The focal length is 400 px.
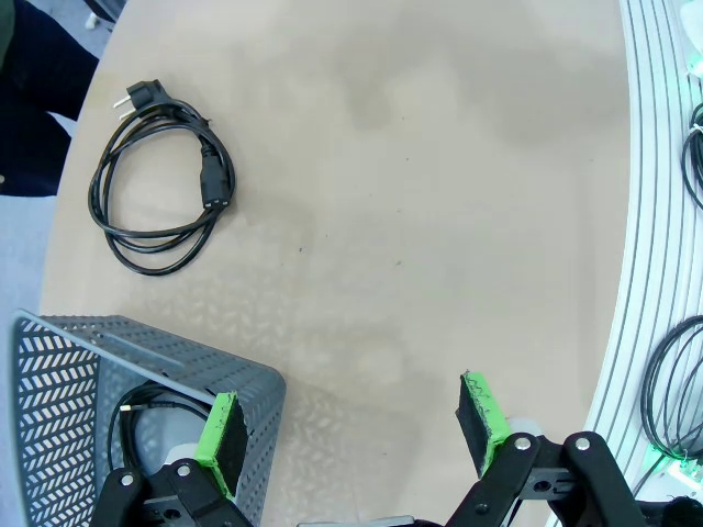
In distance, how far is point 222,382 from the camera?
25.5 centimetres

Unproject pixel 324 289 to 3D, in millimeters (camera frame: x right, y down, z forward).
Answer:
(-22, 17, 334)

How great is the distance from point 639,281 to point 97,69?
634 mm

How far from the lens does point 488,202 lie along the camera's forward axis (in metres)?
0.322

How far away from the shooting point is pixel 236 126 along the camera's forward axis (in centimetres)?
34.6

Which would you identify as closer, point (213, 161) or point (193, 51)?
point (213, 161)

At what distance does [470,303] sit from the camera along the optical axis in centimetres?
32.2

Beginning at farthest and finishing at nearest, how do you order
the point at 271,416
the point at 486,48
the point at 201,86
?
the point at 201,86 > the point at 486,48 > the point at 271,416

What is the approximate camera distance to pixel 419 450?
12.71 inches

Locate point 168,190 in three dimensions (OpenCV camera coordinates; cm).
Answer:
(-17.5, -7.5, 35.1)

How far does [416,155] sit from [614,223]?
19.6 centimetres

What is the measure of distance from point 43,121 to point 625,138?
3.019 ft

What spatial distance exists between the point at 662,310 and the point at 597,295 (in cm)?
8.7

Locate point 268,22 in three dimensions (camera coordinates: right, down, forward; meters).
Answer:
(-0.084, -0.251, 0.346)

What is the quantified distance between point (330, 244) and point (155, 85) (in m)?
0.243

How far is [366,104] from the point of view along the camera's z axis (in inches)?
13.15

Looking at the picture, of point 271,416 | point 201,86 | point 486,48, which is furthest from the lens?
point 201,86

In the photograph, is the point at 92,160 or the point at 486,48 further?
the point at 92,160

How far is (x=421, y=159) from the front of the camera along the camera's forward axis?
0.328 m

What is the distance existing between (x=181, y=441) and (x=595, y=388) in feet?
1.313

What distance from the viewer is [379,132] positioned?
0.332 metres

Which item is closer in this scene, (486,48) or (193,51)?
(486,48)

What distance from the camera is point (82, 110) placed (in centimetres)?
36.6
